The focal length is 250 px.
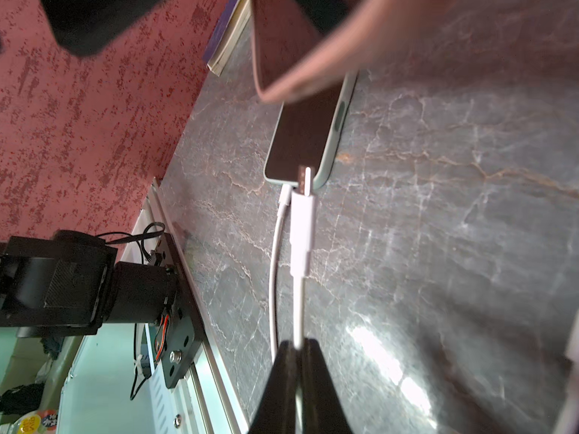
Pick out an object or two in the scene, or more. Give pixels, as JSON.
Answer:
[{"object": "charging cable", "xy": [299, 302]}]

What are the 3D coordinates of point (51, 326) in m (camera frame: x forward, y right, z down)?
(0.217, -0.198, 0.085)

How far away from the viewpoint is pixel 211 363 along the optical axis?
9.25 inches

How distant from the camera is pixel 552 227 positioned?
95mm

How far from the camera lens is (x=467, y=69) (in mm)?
128

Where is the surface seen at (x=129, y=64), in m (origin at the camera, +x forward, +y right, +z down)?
(0.454, -0.287, -0.255)

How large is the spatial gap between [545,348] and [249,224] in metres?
0.21

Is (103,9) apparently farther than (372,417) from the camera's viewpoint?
No

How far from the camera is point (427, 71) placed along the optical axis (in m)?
0.14

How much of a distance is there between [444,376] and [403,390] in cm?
2.0

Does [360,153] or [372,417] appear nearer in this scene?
[372,417]

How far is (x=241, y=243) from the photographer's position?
248 millimetres

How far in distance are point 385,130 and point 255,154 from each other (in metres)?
0.15

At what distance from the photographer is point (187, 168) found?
0.41 metres

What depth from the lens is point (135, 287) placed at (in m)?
0.28

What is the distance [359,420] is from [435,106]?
161mm

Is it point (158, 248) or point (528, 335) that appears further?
point (158, 248)

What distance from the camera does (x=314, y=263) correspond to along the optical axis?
17.5 centimetres
